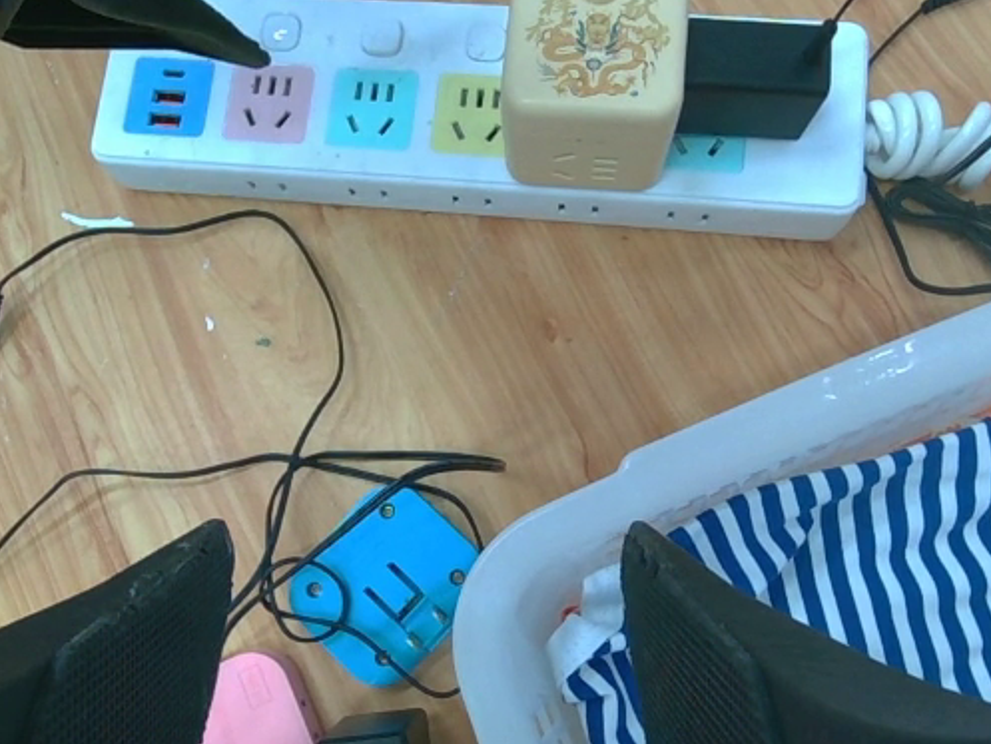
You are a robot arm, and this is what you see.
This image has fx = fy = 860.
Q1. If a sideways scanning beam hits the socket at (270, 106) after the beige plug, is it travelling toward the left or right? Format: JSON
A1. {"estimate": "left"}

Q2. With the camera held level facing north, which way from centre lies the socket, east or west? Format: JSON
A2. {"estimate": "west"}

